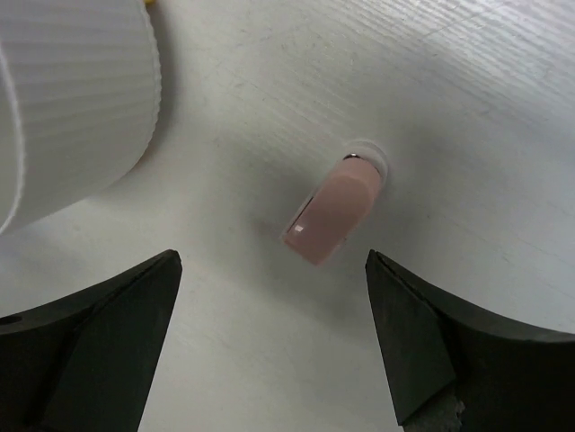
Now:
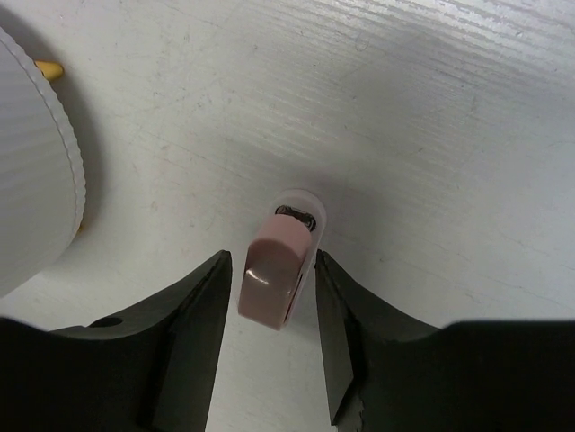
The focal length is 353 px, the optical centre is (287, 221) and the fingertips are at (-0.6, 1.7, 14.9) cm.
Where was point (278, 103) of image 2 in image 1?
[359, 54]
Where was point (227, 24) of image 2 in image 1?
out of view
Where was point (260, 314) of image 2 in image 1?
[304, 248]
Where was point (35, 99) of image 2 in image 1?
[136, 17]
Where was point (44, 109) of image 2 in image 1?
[142, 29]
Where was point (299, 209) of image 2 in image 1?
[364, 158]
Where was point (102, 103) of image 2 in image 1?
[186, 35]
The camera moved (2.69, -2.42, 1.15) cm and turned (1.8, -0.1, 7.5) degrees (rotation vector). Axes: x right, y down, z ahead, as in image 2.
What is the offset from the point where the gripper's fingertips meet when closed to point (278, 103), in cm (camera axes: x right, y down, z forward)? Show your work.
Match in image 1: (359, 54)
Lens distortion: small
Without the rotation = (359, 54) rotated by (-1.8, 0.1, -7.5) degrees = (337, 59)
Parallax in x = 337 − 278 = 59 px
Pixels from centre = 337 − 287 = 50 px
Depth = (focal length × move right − pixels from centre × move ahead) / parallax = (353 × 2.69 − 50 × 1.15) / 59 = (949.57 − 57.5) / 59 = 892.07 / 59 = 15.1 cm
Right of the camera = (x − centre x) × depth / focal length = (278 − 287) × 15.1 / 353 = -0.4 cm
Down from the camera = (y − centre y) × depth / focal length = (103 − 221) × 15.1 / 353 = -5.0 cm
Offset = (right, down, depth) − fingertips = (-0.4, -5.0, 15.1) − (-0.6, 1.7, 14.9) = (0.2, -6.7, 0.2) cm
Between the fingers? no
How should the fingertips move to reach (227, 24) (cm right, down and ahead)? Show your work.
Match in image 1: out of view, so can't triangulate
Depth by eye ≈ 13.8 cm
Right of the camera = (x − centre x) × depth / focal length = (227 − 287) × 13.8 / 353 = -2.3 cm
Down from the camera = (y − centre y) × depth / focal length = (24 − 221) × 13.8 / 353 = -7.7 cm
Offset = (right, down, depth) − fingertips = (-2.3, -7.7, 13.8) − (-0.6, 1.7, 14.9) = (-1.7, -9.4, -1.1) cm
Between the fingers? no
